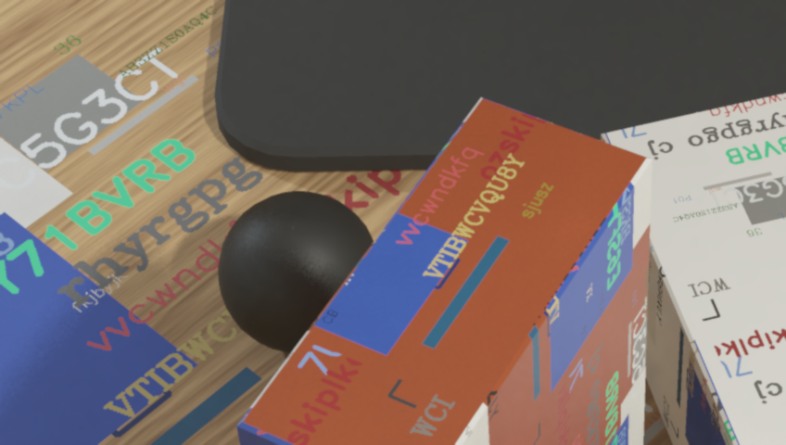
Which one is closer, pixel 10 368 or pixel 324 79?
pixel 10 368

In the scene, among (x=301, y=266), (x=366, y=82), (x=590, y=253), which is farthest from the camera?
(x=366, y=82)

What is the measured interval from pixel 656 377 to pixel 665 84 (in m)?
0.107

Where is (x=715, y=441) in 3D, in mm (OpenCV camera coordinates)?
(76, 52, 551)

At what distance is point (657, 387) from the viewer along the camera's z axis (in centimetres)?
60.1

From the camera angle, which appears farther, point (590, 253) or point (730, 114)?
point (730, 114)

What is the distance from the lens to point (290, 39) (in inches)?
27.24

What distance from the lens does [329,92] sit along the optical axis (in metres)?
0.676

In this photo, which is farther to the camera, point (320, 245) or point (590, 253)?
point (320, 245)

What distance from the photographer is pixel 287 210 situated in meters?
0.603

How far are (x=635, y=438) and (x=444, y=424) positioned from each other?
0.111 meters

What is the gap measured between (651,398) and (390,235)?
0.621 ft

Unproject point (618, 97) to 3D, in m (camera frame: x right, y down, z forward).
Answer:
(0.064, -0.036, 0.668)

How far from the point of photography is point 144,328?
635mm

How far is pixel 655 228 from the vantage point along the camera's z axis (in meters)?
0.577

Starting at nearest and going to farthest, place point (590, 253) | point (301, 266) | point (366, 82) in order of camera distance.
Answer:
point (590, 253)
point (301, 266)
point (366, 82)

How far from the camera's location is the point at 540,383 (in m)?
0.434

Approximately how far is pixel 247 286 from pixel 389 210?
0.234 ft

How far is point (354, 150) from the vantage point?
66.2 centimetres

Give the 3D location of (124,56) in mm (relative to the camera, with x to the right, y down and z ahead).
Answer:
(-81, -50, 706)

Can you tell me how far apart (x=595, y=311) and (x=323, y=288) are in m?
0.158

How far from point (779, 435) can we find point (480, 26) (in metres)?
0.200

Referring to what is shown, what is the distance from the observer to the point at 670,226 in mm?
577
